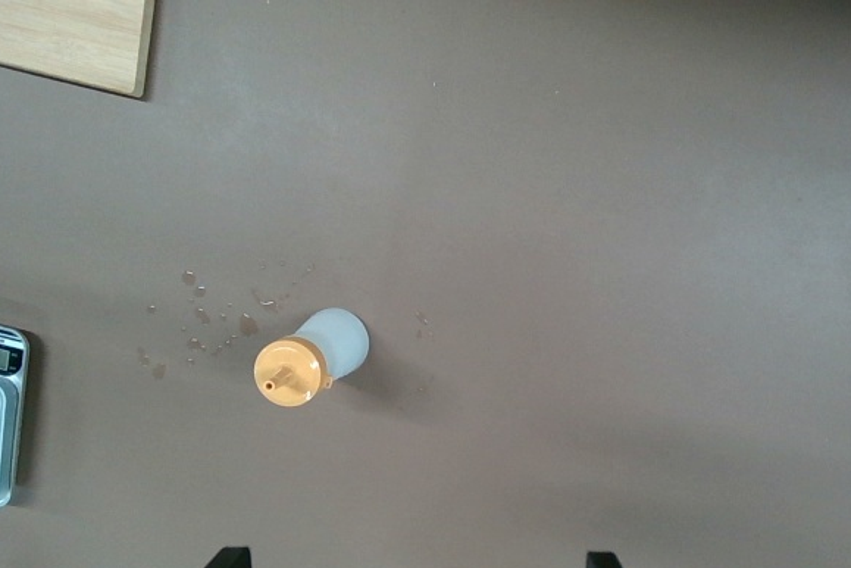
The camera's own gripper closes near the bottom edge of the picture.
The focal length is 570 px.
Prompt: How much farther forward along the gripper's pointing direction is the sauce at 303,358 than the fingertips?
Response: That'd be 27.8 cm.

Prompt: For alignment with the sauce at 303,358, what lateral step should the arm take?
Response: It comes to 10.7 cm to the left.

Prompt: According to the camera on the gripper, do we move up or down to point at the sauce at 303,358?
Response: Nudge it up.

